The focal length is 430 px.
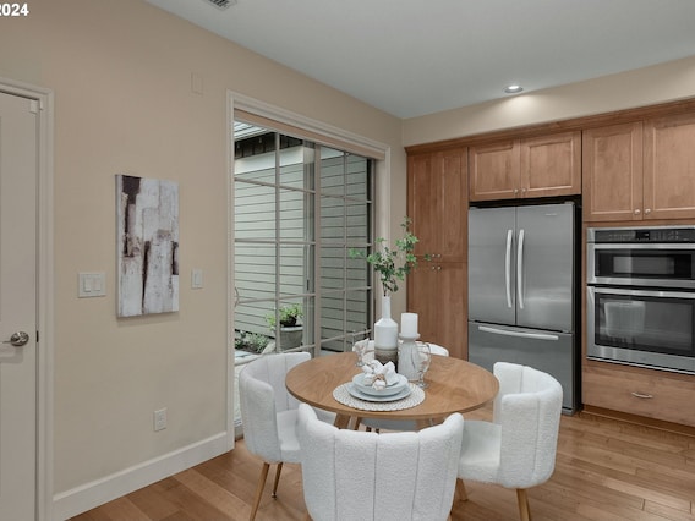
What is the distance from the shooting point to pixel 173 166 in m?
2.60

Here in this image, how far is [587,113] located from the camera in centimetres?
339

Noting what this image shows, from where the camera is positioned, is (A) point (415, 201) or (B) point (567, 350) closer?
(B) point (567, 350)

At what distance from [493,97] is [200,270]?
2.89 m

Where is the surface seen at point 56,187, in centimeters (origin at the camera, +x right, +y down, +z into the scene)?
(-140, -35, 215)

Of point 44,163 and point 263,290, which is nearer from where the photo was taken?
point 44,163

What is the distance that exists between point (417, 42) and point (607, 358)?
2790 mm

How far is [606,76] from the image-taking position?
3.32 meters

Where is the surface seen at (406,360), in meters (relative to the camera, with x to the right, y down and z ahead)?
(0.28, 0.47, 2.02)

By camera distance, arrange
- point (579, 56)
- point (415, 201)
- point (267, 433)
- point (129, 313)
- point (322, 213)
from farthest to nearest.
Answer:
point (415, 201) → point (322, 213) → point (579, 56) → point (129, 313) → point (267, 433)

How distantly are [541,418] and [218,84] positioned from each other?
104 inches

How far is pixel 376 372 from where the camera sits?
181cm

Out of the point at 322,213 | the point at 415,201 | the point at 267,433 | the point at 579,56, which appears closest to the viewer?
the point at 267,433

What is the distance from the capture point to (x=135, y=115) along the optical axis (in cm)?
243

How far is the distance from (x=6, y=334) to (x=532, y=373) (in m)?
2.44

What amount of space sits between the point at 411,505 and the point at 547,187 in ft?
10.2

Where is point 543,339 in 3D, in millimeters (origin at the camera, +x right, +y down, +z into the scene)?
(1641, 659, 3560)

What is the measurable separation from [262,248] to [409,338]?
1.64m

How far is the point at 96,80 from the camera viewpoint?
2280mm

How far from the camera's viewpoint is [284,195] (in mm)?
3454

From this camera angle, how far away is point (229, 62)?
2.89 meters

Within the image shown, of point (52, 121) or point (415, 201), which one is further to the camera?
point (415, 201)

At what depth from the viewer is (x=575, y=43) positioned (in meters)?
2.81
